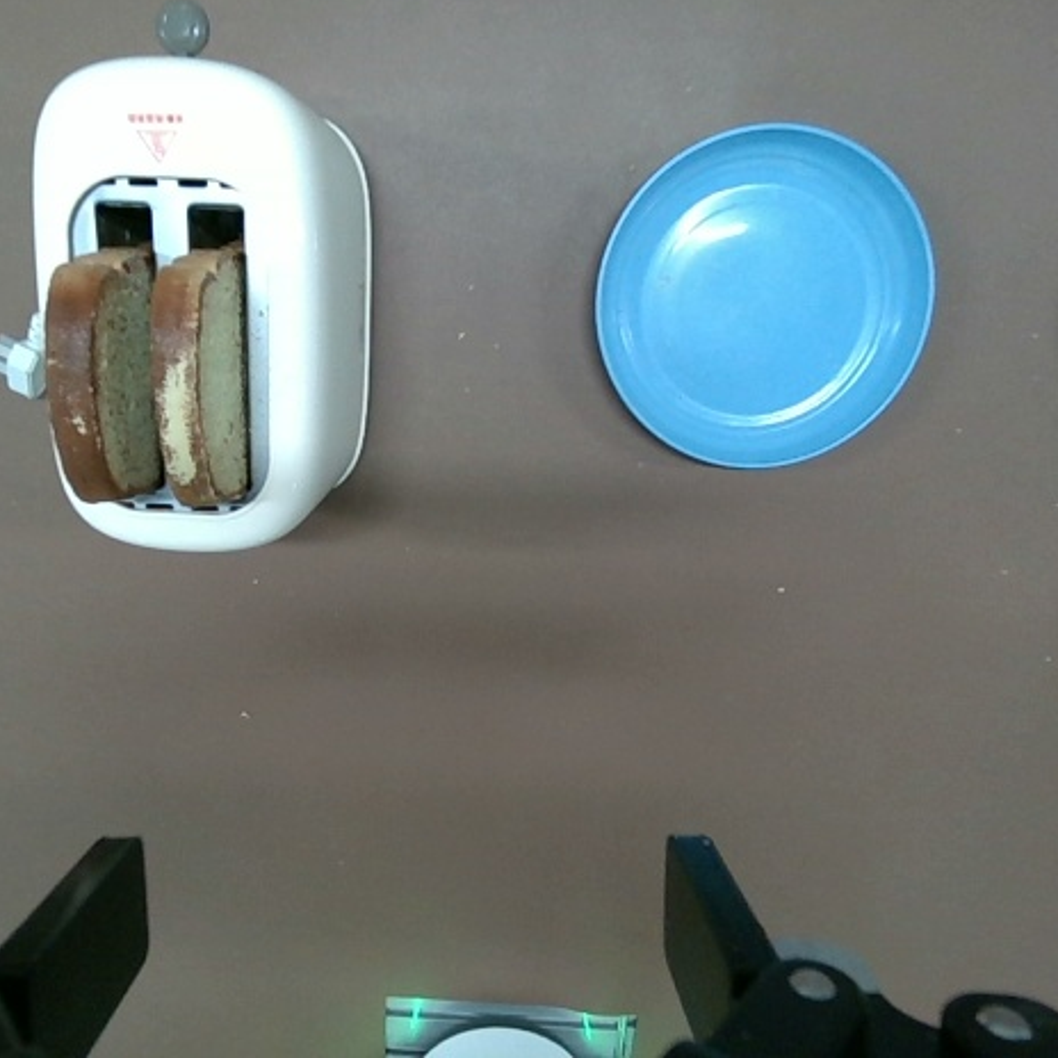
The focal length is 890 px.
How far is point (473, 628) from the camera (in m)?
0.60
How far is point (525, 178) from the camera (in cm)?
52.6
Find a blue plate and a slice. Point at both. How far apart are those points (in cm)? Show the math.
Blue plate: pixel (767, 265), depth ≈ 52.8 cm
Slice: pixel (99, 329), depth ≈ 34.0 cm
Difference across the image ≈ 33.2 cm
Depth difference = 52.8 − 34.0 = 18.8 cm
Distance = √(difference across the image² + depth difference²) = √(33.2² + 18.8²) = 38.2 cm
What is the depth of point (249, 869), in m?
0.66
